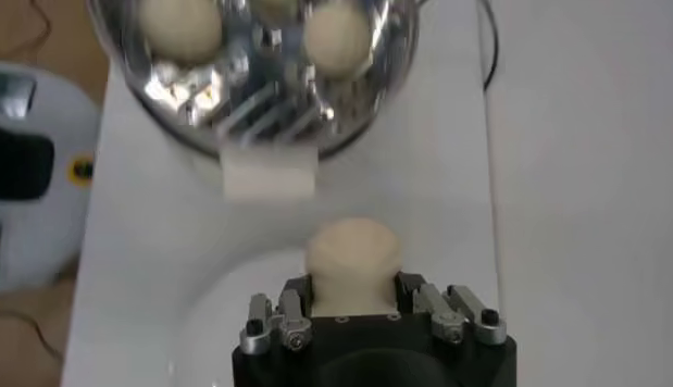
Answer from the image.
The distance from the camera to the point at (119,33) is 341 mm.
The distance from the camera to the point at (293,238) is 507 mm.
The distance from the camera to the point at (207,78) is 368 mm.
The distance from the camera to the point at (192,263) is 465 mm.
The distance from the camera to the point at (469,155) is 610 mm.
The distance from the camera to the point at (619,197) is 670 mm.
